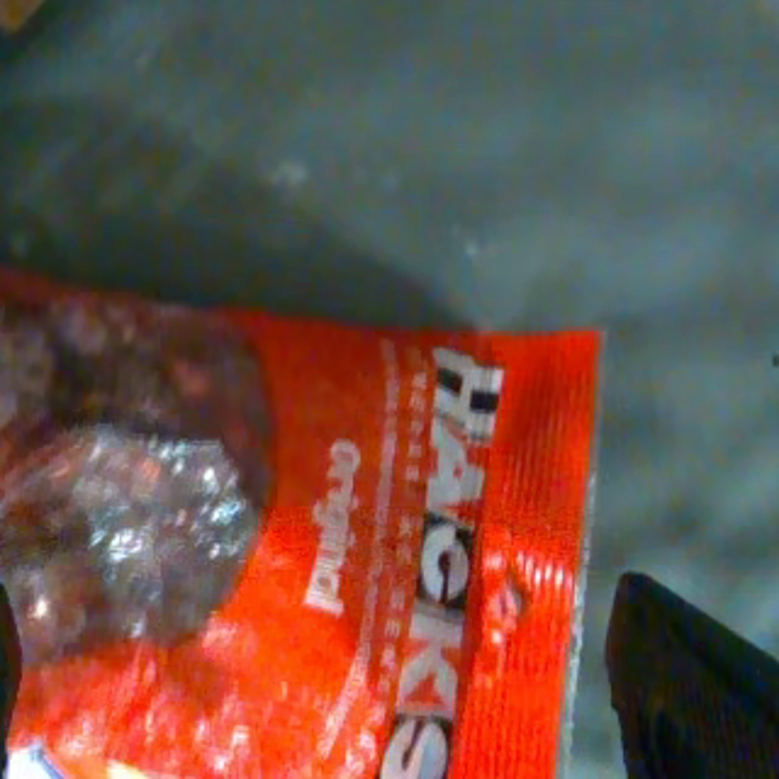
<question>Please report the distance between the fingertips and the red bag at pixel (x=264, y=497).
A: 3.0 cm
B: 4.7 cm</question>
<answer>B</answer>
